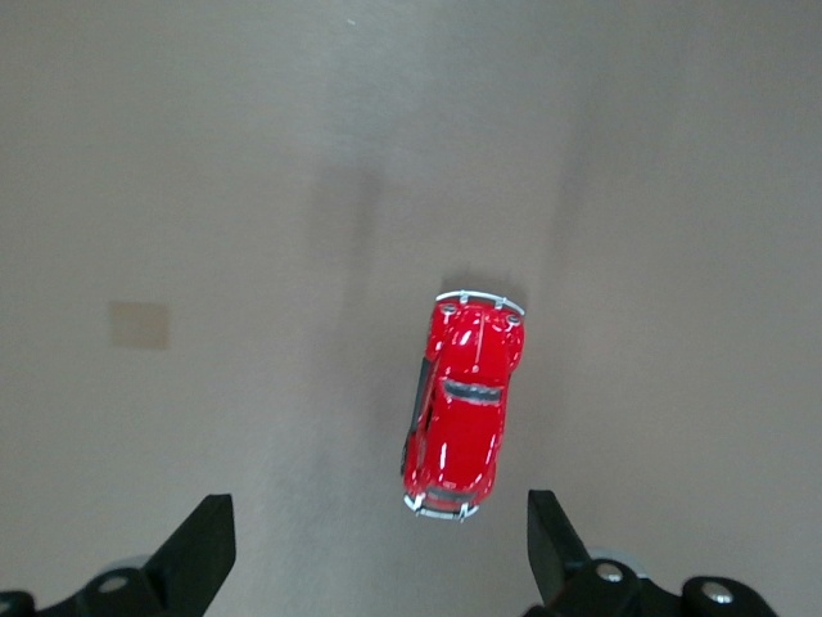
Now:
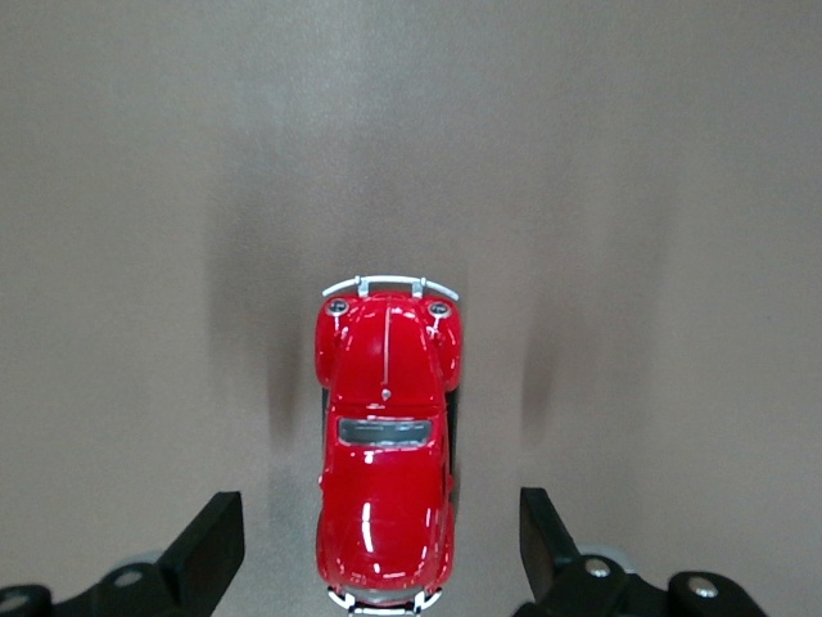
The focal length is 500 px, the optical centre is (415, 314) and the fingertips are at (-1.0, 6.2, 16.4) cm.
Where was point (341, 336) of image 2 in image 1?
[449, 328]
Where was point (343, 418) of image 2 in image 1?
[446, 381]
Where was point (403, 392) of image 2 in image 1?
[486, 370]
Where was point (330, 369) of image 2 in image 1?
[439, 349]
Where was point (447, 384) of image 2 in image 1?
[511, 369]
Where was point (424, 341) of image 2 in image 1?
[502, 339]
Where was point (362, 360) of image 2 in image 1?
[462, 346]
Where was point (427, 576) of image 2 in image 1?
[474, 493]
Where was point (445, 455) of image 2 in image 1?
[503, 414]
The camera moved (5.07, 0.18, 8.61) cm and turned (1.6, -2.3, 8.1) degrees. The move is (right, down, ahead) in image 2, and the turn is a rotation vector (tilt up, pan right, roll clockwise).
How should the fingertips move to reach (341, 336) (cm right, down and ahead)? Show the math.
In image 1: (449, 328)
Lens distortion: small
Without the rotation = (449, 328) rotated by (-1.6, 2.3, -8.1) degrees = (472, 336)
Parallax in x = 472 − 341 = 131 px
Pixels from centre = 472 − 415 = 57 px
Depth = (focal length × move right − pixels from centre × move ahead) ÷ parallax = (500 × 5.07 − 57 × 8.61) ÷ 131 = (2535 − 490.77) ÷ 131 = 2044.23 ÷ 131 = 15.6 cm
Right of the camera = (x − centre x) × depth ÷ focal length = (341 − 415) × 15.6 ÷ 500 = -2.3 cm
Down from the camera = (y − centre y) × depth ÷ focal length = (336 − 314) × 15.6 ÷ 500 = 0.7 cm
Offset = (right, down, depth) − fingertips = (-2.3, 0.7, 15.6) − (-1.0, 6.2, 16.4) = (-1.3, -5.5, -0.8) cm
Between the fingers? no
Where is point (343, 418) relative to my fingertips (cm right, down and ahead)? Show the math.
In image 1: (446, 381)
Lens distortion: small
Without the rotation = (446, 381) rotated by (-1.6, 2.3, -8.1) degrees = (477, 389)
Parallax in x = 477 − 343 = 134 px
Pixels from centre = 477 − 415 = 62 px
Depth = (focal length × move right − pixels from centre × move ahead) ÷ parallax = (500 × 5.07 − 62 × 8.61) ÷ 134 = (2535 − 533.82) ÷ 134 = 2001.18 ÷ 134 = 14.9 cm
Right of the camera = (x − centre x) × depth ÷ focal length = (343 − 415) × 14.9 ÷ 500 = -2.1 cm
Down from the camera = (y − centre y) × depth ÷ focal length = (418 − 314) × 14.9 ÷ 500 = 3.1 cm
Offset = (right, down, depth) − fingertips = (-2.1, 3.1, 14.9) − (-1.0, 6.2, 16.4) = (-1.1, -3.1, -1.5) cm
Between the fingers? no
